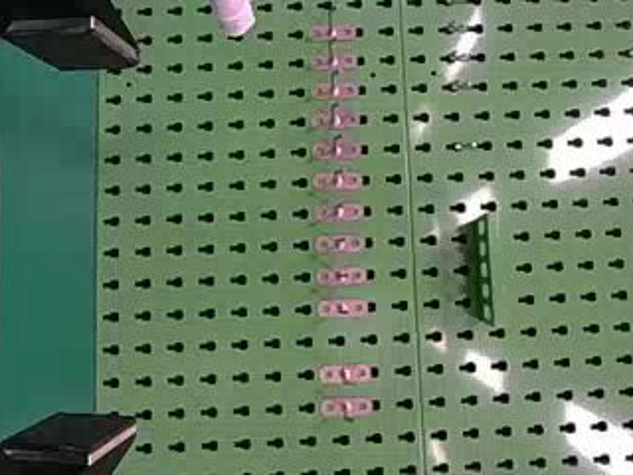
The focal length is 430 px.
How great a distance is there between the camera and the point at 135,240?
69.6 centimetres

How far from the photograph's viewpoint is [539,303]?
2.086 feet

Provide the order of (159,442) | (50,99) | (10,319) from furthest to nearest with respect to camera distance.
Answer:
1. (159,442)
2. (50,99)
3. (10,319)

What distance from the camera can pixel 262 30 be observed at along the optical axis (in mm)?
712

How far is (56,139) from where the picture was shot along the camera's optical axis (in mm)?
626

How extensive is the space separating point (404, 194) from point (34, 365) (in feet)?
1.83

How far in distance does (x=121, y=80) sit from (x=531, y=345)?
77.9cm

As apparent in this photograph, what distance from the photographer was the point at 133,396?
67.4 centimetres

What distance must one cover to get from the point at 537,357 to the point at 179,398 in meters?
0.55

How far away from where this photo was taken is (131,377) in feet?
2.22

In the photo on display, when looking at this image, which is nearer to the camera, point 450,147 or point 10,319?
point 10,319

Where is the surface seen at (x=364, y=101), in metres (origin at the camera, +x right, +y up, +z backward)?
(0.079, 0.219, -0.688)

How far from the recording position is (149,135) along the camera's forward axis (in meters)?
0.71

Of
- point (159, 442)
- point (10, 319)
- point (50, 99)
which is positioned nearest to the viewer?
point (10, 319)

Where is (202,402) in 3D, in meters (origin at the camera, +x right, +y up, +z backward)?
(-0.172, -0.252, -0.665)

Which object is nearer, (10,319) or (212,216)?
(10,319)

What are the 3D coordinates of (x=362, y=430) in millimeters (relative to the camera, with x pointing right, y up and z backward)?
(71, -293, -641)

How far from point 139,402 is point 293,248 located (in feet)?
1.09

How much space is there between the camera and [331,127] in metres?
0.69

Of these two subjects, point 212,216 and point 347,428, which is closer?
point 347,428

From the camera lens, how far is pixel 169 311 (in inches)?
26.80

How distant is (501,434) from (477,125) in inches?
19.37

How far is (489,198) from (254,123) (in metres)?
0.40
